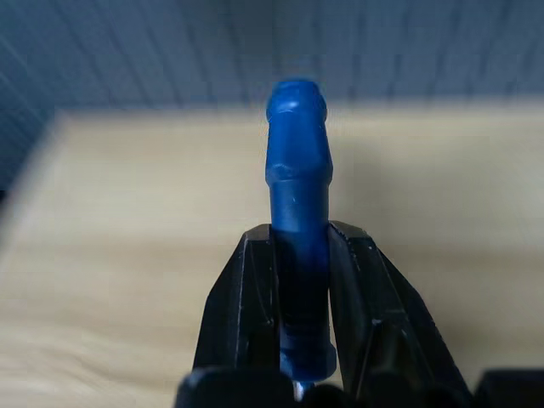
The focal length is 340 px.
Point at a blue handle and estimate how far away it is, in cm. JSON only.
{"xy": [299, 163], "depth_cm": 9.3}
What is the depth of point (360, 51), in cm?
19.7
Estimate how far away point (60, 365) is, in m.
0.16
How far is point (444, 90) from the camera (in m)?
0.21
